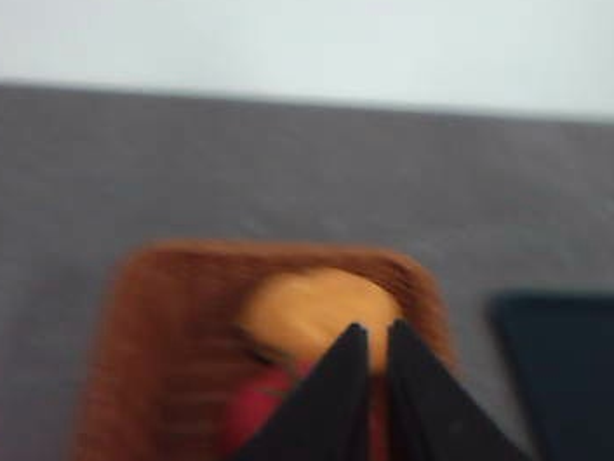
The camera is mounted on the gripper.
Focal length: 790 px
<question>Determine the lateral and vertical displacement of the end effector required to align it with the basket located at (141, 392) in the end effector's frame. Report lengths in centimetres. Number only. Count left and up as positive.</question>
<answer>13.3, -20.7</answer>
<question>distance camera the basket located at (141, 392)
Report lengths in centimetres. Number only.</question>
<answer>44.1</answer>
